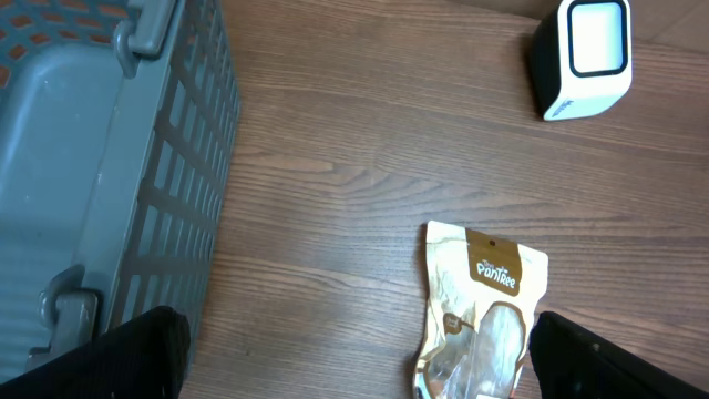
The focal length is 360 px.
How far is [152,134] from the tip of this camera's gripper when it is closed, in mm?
128

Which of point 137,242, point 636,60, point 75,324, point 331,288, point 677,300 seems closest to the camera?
point 75,324

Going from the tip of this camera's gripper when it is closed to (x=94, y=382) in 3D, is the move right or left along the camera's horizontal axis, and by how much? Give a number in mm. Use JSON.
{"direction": "left", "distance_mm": 47}

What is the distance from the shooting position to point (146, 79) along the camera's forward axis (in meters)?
0.163

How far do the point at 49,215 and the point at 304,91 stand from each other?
0.299m

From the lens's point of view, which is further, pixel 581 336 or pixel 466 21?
pixel 466 21

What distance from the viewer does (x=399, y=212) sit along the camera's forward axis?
1.360 ft

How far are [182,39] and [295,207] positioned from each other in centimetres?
23.9

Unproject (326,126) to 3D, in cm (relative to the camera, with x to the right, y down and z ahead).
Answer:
(-3.6, -8.7, 42.5)

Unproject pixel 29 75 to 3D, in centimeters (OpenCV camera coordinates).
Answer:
(-35.3, -13.5, 38.5)

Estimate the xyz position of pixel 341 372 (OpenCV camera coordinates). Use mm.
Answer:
(-16, 181, 376)

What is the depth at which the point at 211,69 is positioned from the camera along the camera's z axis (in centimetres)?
26.0

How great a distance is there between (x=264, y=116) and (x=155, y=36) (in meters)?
0.259

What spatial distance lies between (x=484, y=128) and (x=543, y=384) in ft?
1.299

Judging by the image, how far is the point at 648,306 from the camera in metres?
0.422

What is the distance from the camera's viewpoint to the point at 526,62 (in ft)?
1.539

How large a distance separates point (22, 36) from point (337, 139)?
0.331 metres

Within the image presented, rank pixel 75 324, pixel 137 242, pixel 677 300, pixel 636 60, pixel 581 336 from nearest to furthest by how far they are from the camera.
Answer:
pixel 581 336 < pixel 75 324 < pixel 137 242 < pixel 677 300 < pixel 636 60

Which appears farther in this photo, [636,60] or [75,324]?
[636,60]

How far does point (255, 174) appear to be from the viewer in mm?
406

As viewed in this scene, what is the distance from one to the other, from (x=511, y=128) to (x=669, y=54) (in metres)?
0.266

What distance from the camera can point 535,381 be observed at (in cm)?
39.4

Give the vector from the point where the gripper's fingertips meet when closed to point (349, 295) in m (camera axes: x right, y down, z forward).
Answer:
(-0.007, 0.069, 0.296)

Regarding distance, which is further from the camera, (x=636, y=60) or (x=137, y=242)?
(x=636, y=60)

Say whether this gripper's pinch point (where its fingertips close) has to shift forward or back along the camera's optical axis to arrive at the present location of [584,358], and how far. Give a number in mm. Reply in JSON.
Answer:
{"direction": "back", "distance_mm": 21}

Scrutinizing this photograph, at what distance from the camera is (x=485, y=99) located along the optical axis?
45.3 centimetres

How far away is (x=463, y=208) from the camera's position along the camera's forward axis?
0.423 meters
